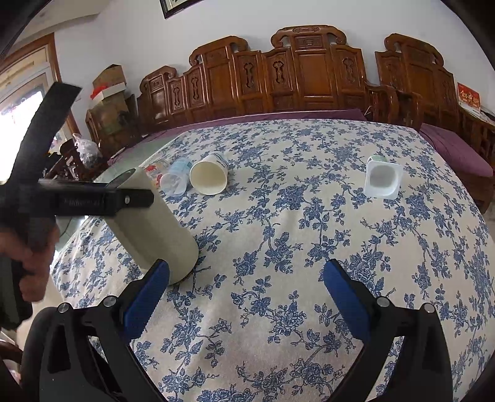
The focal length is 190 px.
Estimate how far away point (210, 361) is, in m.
0.142
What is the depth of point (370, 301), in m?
0.067
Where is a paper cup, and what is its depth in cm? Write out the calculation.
Location: (209, 179)
Opposite edges: (200, 160), (222, 192)
Span in pixels = √((222 − 200)² + (192 − 160)²) = 39 px
Actual span ≈ 7.2 cm
Depth = focal length × actual span ÷ span in pixels = 190 × 7.2 ÷ 39 = 35.1 cm
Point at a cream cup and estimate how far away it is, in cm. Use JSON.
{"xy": [155, 223], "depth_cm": 18.5}
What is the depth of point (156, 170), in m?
0.416
